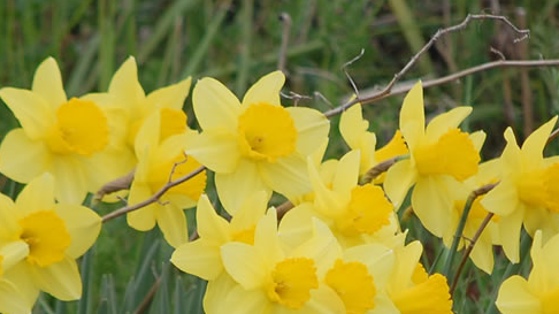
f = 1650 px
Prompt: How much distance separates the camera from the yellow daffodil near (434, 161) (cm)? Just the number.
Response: 88.9

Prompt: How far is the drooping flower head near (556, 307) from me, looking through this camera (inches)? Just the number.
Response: 32.6

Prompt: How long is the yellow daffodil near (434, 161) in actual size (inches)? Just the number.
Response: 3.2

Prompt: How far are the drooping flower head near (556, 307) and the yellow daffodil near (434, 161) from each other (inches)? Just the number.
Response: 4.5

